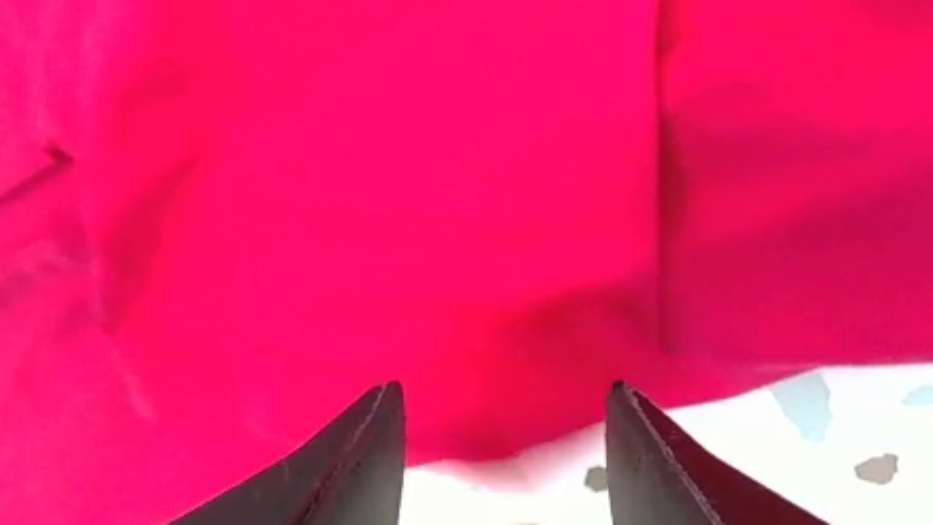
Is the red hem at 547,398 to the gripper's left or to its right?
right
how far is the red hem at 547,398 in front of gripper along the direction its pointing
approx. 37 millimeters
